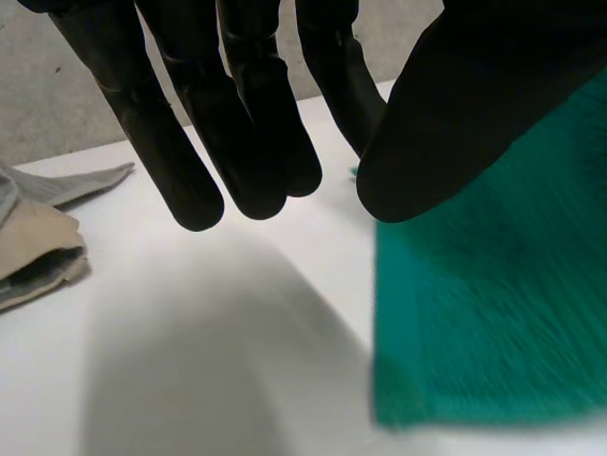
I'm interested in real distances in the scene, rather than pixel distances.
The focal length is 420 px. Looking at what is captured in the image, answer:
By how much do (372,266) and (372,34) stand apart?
1.891ft

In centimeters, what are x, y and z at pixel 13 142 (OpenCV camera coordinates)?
(-36.4, -10.8, 52.8)

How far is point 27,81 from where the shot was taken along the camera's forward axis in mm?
503

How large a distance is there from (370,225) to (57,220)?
0.182 meters

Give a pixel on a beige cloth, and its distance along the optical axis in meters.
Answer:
(20, 245), 0.225 meters

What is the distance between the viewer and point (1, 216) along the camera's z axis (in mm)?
231

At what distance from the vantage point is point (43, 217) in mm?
245

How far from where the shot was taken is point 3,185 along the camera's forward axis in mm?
245

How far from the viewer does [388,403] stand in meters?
0.136

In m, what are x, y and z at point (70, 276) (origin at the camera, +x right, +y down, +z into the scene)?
(-0.125, 0.026, 0.227)

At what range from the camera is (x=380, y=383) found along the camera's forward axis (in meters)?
0.143

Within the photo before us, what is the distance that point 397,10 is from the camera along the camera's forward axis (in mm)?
665

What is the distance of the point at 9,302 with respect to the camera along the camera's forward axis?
21.3 centimetres
